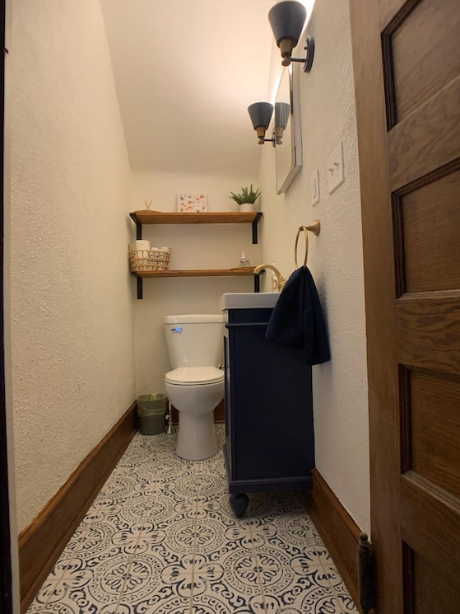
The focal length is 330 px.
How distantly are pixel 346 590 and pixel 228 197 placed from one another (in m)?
2.36

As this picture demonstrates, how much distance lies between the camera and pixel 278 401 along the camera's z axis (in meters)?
1.31

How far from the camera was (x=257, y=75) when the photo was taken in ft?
6.91

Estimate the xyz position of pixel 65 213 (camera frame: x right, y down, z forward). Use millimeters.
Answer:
(-641, -366, 1275)

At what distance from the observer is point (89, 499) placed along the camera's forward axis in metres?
1.38

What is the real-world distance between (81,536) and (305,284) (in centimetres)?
120

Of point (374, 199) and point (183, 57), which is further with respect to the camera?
point (183, 57)

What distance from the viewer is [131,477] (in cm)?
165

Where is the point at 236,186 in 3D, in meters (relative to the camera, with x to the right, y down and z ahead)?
(0.05, -0.95, 2.60)

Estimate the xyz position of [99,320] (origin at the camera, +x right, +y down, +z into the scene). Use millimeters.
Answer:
(-650, 63, 1645)

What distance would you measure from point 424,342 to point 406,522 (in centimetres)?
33

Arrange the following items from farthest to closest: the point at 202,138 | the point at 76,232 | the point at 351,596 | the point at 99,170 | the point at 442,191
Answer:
the point at 202,138 > the point at 99,170 > the point at 76,232 > the point at 351,596 > the point at 442,191

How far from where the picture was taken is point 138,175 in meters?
2.51

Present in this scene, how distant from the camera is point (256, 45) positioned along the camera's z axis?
1.99 metres

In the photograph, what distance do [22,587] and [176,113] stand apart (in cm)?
249

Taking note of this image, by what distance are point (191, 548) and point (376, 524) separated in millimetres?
690

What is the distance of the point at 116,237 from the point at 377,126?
1.69m

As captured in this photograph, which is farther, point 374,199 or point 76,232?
point 76,232

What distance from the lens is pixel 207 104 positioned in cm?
222

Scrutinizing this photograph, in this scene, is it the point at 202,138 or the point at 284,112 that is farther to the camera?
the point at 202,138

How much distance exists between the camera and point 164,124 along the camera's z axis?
229 centimetres

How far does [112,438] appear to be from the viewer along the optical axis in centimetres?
173

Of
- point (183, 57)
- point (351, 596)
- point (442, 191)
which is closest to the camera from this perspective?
point (442, 191)
